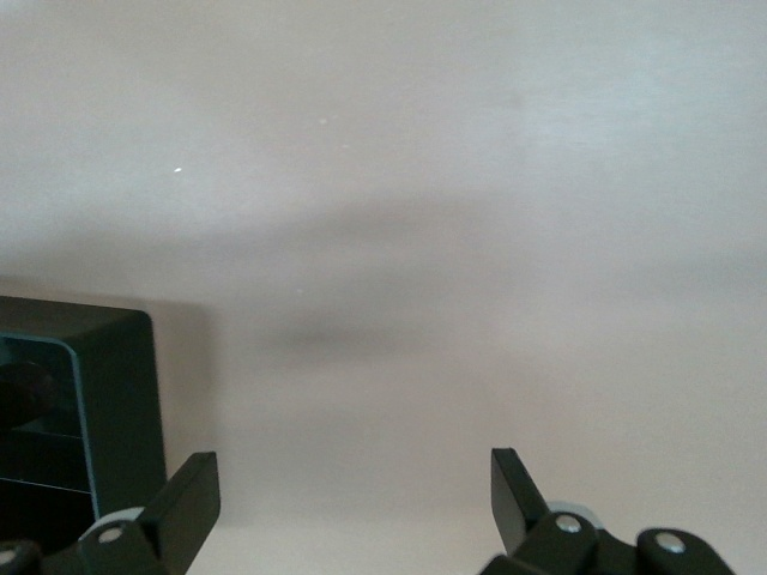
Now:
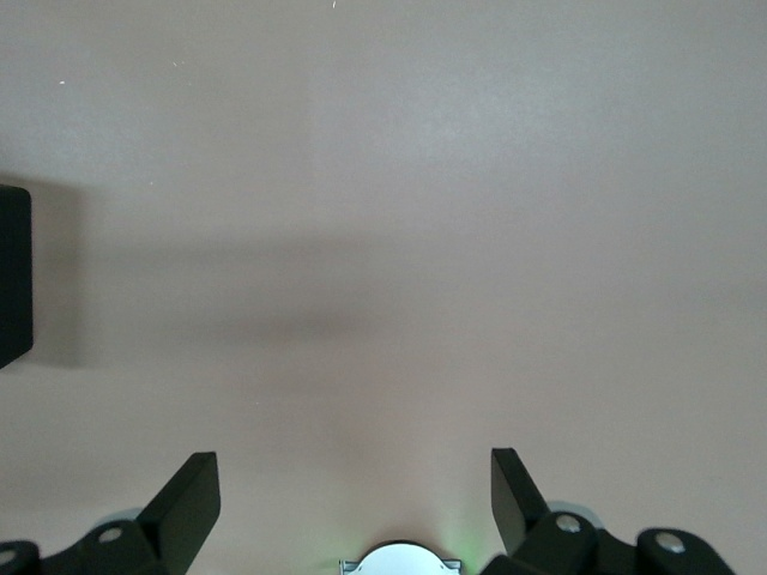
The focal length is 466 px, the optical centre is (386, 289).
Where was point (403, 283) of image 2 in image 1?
[685, 415]
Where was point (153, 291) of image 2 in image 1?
[308, 435]
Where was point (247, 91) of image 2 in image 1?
[428, 151]
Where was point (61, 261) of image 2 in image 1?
[190, 401]
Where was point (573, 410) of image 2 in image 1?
out of view
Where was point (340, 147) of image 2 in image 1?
[580, 219]
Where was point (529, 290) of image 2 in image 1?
out of view
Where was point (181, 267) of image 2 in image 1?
[343, 404]
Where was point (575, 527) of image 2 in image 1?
on the gripper
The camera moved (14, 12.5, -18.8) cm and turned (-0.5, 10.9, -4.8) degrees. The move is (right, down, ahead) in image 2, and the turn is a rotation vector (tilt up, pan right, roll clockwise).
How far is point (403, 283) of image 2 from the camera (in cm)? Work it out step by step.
In image 1: (685, 415)
Lens distortion: small
Without the rotation = (685, 415) rotated by (0.5, -10.9, 4.8) degrees = (562, 418)
Disparity in x = 562 - 403 = 159 px
Pixels from centre = 562 - 386 = 176 px
Depth = (focal length * move right - pixels from centre * move ahead) / disparity = (466 * 14 - 176 * (-18.8)) / 159 = (6524 - (-3308.8)) / 159 = 9832.8 / 159 = 61.8 cm
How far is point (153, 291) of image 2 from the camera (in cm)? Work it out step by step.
In image 1: (308, 435)
Lens distortion: small
Without the rotation = (308, 435) rotated by (0.5, -10.9, 4.8) degrees = (200, 427)
Disparity in y = 427 - 291 = 136 px
Pixels from centre = 427 - 289 = 138 px
Depth = (focal length * move down - pixels from centre * move ahead) / disparity = (466 * 12.5 - 138 * (-18.8)) / 136 = (5825 - (-2594.4)) / 136 = 8419.4 / 136 = 61.9 cm
